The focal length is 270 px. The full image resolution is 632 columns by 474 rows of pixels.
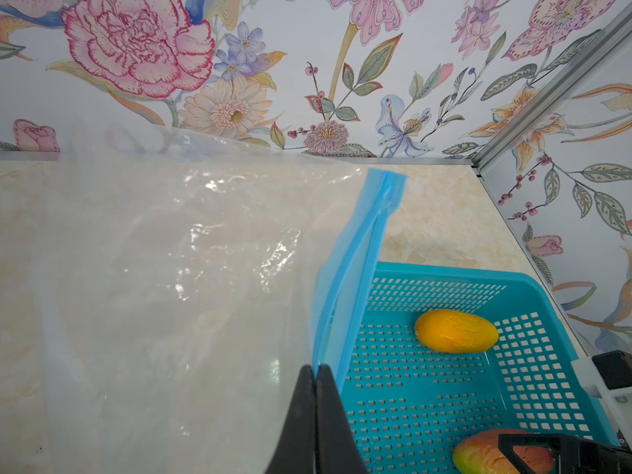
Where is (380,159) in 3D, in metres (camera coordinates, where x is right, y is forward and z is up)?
(0.150, 0.611, 0.169)

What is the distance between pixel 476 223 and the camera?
22.72 inches

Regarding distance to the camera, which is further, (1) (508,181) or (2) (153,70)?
(1) (508,181)

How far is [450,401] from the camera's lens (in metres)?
0.376

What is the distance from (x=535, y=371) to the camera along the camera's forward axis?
0.367 metres

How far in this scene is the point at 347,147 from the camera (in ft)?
1.825

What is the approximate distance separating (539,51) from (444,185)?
27.1 cm

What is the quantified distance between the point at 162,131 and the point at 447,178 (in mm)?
586

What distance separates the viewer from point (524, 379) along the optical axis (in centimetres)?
37.8

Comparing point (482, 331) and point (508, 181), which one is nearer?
point (482, 331)

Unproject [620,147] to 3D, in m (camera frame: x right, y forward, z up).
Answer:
(0.569, 0.491, 0.157)

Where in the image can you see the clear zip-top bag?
[194, 263]

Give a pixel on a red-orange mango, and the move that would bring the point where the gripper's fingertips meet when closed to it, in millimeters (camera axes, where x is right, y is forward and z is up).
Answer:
(482, 455), offset (193, 217, -189)

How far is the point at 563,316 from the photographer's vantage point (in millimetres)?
550

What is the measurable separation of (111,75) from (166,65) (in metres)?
0.068

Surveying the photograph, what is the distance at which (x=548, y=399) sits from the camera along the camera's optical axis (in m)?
0.352

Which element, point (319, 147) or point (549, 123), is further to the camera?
point (549, 123)

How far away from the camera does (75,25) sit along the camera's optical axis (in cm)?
28.1

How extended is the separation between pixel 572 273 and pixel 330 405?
2.445 ft
